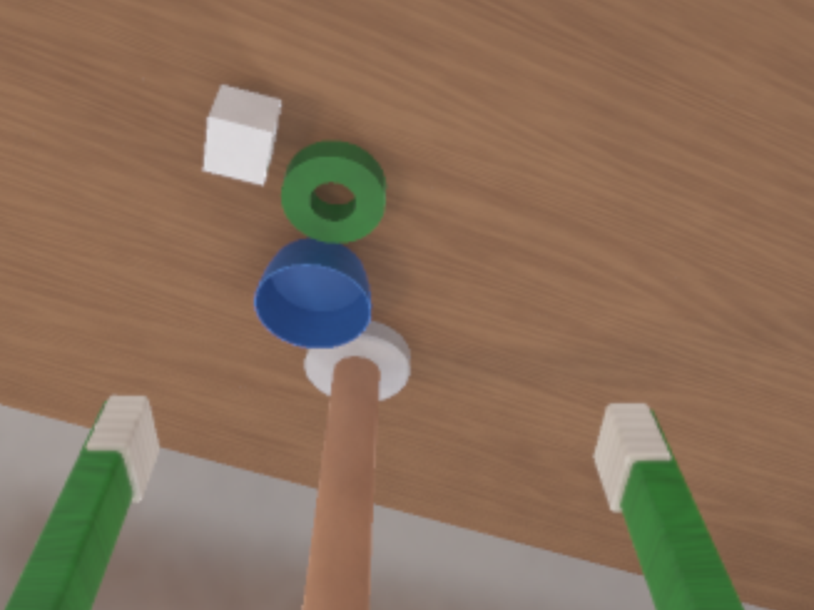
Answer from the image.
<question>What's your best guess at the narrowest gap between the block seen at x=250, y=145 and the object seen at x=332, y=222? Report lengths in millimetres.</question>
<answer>13</answer>
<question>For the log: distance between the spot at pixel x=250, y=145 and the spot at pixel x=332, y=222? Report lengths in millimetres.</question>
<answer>87</answer>
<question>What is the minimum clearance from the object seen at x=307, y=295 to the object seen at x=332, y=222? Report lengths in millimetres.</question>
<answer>8</answer>
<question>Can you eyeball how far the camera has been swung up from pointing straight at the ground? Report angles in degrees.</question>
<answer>44</answer>
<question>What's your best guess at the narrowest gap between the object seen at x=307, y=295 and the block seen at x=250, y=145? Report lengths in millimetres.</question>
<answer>68</answer>
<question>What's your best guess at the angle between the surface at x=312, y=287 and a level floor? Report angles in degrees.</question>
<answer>0</answer>
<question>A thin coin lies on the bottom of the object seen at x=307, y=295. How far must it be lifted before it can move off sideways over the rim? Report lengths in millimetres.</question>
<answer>35</answer>
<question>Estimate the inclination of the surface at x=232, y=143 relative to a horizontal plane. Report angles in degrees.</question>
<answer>0</answer>
